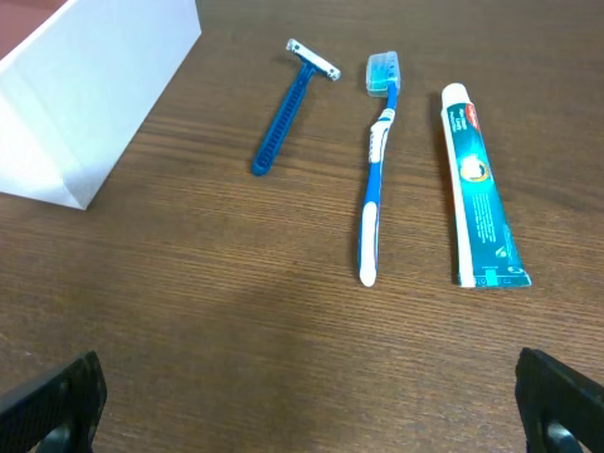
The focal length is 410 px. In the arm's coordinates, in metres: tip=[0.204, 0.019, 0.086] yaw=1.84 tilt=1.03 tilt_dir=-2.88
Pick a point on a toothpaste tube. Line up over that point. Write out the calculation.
Toothpaste tube: at (490, 264)
Where the gripper would land: (298, 434)
Gap right in the picture ~ 0.098 m
Gap up in the picture ~ 0.078 m
Picture right, in the arm's axes = (cos(yaw), sin(yaw)) = (cos(1.84), sin(1.84)) = (-0.266, 0.964)
Picture up, in the arm's axes = (-sin(yaw), cos(yaw)) = (-0.964, -0.266)
Move = gap right * picture right + gap up * picture up = 0.098 * (-0.266, 0.964) + 0.078 * (-0.964, -0.266) = (-0.101, 0.074) m
Target = tip + move = (0.204, 0.019) + (-0.101, 0.074) = (0.103, 0.093) m
Distance to move = sqrt((-0.101)**2 + 0.074**2) = 0.125 m
Lined up to begin with (within 0.02 m)? 0.125 >= 0.02, so no
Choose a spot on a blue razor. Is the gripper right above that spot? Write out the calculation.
Blue razor: at (313, 63)
Where the gripper would land: (298, 434)
Gap right in the picture ~ 0.009 m
Gap up in the picture ~ 0.241 m
Picture right, in the arm's axes = (cos(yaw), sin(yaw)) = (cos(1.84), sin(1.84)) = (-0.266, 0.964)
Picture up, in the arm's axes = (-sin(yaw), cos(yaw)) = (-0.964, -0.266)
Move = gap right * picture right + gap up * picture up = 0.009 * (-0.266, 0.964) + 0.241 * (-0.964, -0.266) = (-0.235, -0.055) m
Target = tip + move = (0.204, 0.019) + (-0.235, -0.055) = (-0.031, -0.036) m
Distance to move = sqrt((-0.235)**2 + (-0.055)**2) = 0.241 m
Lined up (within 0.02 m)? 0.241 >= 0.02, so no
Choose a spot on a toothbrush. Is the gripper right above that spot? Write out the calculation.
Toothbrush: at (384, 62)
Where the gripper would land: (298, 434)
Gap right in the picture ~ 0.061 m
Gap up in the picture ~ 0.245 m
Picture right, in the arm's axes = (cos(yaw), sin(yaw)) = (cos(1.84), sin(1.84)) = (-0.266, 0.964)
Picture up, in the arm's axes = (-sin(yaw), cos(yaw)) = (-0.964, -0.266)
Move = gap right * picture right + gap up * picture up = 0.061 * (-0.266, 0.964) + 0.245 * (-0.964, -0.266) = (-0.252, -0.006) m
Target = tip + move = (0.204, 0.019) + (-0.252, -0.006) = (-0.048, 0.013) m
Distance to move = sqrt((-0.252)**2 + (-0.006)**2) = 0.252 m
Lined up (within 0.02 m)? 0.252 >= 0.02, so no
